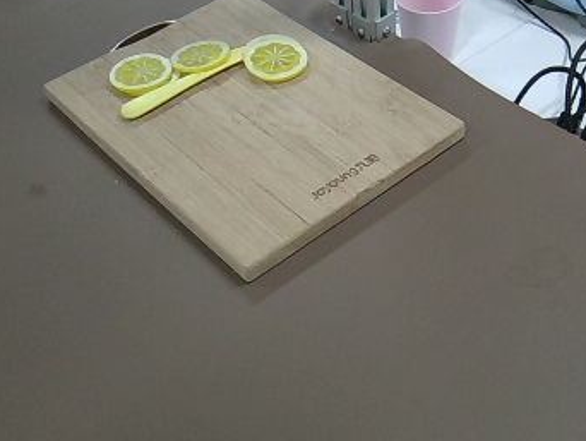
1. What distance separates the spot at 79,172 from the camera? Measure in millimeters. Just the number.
717
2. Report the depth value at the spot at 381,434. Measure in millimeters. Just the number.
500
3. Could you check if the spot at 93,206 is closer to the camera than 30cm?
no
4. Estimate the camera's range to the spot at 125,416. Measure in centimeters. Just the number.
53.2
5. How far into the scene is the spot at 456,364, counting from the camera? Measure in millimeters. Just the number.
529
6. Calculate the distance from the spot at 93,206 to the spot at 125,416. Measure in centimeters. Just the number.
21.3
